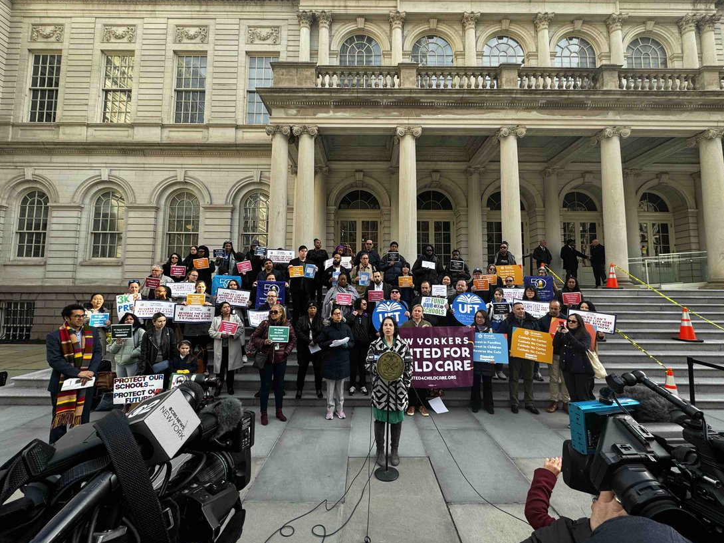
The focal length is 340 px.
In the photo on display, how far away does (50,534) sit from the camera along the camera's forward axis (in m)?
1.04

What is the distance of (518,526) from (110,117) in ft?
73.1

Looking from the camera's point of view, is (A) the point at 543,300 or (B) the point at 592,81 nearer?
(A) the point at 543,300

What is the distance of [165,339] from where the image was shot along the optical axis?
6.20 meters

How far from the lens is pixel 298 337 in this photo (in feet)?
21.7

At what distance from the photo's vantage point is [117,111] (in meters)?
17.1

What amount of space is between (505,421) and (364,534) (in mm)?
3637

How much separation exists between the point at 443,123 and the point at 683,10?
14924mm

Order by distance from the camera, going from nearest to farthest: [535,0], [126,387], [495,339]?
[126,387], [495,339], [535,0]

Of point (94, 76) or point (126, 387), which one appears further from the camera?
point (94, 76)

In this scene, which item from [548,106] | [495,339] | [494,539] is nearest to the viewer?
[494,539]

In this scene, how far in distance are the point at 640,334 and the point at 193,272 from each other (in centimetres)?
1156

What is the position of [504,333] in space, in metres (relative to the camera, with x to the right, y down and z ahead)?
(2.80, 1.22, 6.58)

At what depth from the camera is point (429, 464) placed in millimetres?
4414

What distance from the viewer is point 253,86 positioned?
673 inches

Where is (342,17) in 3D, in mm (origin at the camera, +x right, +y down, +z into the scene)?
(-957, -12418, 16253)

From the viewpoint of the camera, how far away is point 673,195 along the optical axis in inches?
660

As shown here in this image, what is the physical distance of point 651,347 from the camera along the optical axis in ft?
26.2

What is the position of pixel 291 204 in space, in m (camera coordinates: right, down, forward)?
(-3.36, -3.23, 16.14)

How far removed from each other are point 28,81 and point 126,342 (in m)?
19.7

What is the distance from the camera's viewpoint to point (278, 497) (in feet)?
12.3

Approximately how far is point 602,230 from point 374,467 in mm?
17703

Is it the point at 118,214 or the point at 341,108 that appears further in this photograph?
the point at 118,214
